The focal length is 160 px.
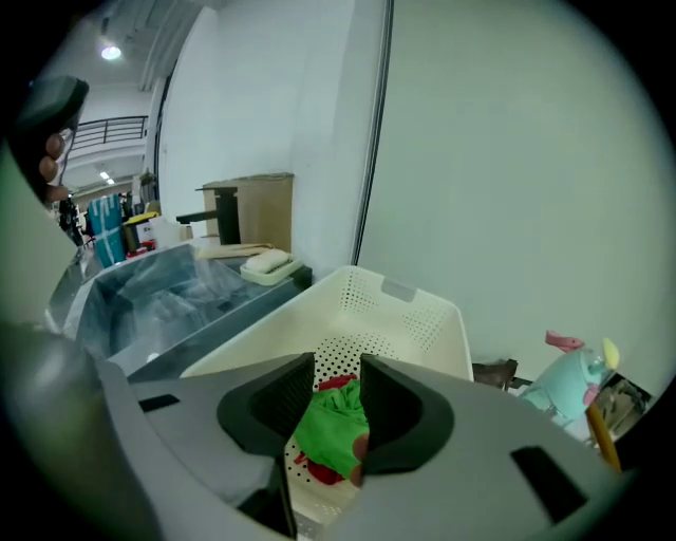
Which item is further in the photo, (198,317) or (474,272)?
(474,272)

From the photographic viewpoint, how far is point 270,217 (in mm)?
394

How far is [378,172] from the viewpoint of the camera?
1.422ft

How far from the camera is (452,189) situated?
0.36 m

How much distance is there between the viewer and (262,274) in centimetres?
27.6

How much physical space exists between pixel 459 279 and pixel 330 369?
1.514 feet

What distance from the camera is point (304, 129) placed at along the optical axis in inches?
10.96

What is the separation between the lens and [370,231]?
516mm

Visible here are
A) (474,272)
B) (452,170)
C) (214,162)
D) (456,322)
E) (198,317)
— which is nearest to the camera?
(198,317)

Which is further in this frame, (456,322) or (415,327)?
(415,327)

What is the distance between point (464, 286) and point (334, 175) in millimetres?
501

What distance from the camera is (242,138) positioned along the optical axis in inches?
15.46

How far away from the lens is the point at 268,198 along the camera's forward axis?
375 mm

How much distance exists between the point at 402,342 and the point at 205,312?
0.39 metres

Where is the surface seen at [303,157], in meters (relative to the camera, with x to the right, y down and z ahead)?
(-0.080, -0.259, 0.306)

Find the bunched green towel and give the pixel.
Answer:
(330, 431)

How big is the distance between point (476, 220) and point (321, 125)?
46.9 centimetres

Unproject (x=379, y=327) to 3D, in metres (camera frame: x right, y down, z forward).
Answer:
(0.096, 0.127, 0.362)
